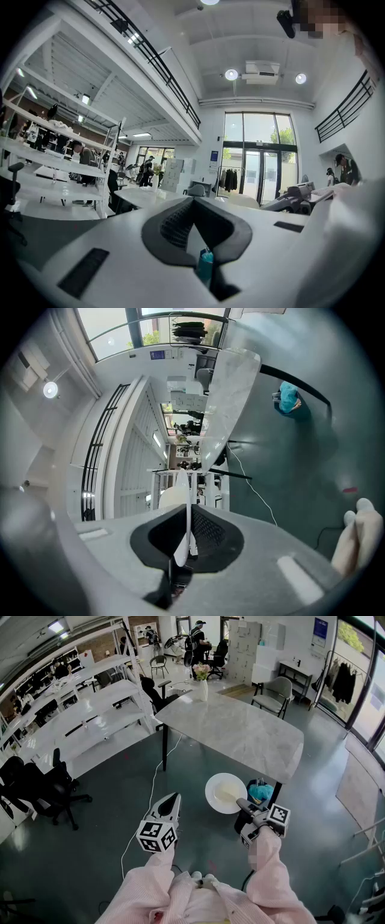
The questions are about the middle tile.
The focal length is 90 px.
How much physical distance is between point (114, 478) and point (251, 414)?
9.080ft

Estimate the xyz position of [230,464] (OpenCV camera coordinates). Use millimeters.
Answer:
(820, 68, 1832)

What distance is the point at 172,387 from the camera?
2751 mm

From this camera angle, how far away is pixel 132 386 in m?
2.103

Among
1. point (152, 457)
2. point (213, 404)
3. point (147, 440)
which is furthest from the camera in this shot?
point (152, 457)

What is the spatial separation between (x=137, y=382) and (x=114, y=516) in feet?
12.818

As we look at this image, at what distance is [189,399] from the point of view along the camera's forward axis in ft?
10.394

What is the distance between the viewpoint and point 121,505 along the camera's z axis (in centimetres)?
201.0

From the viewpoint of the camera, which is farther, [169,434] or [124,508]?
[169,434]

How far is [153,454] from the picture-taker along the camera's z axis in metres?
4.546

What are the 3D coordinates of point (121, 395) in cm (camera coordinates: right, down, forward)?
(-248.6, -234.8, 236.7)

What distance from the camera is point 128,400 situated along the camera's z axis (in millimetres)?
2029

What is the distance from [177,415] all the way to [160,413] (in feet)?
3.170

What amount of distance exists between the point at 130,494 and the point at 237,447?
9.817 ft

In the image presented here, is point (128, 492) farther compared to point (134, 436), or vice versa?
point (134, 436)

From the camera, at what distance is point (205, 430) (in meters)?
0.992

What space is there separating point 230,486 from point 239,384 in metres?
1.783

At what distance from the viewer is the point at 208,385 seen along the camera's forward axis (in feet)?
4.886

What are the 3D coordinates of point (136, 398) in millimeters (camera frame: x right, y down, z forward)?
(-1562, -1814, 2082)

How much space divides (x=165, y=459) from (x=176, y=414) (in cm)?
267.5

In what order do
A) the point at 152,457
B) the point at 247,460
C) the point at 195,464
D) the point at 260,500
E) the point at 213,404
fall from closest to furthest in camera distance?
the point at 213,404 → the point at 260,500 → the point at 247,460 → the point at 195,464 → the point at 152,457

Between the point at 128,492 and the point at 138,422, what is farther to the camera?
the point at 138,422

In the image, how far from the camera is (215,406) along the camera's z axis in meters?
0.673
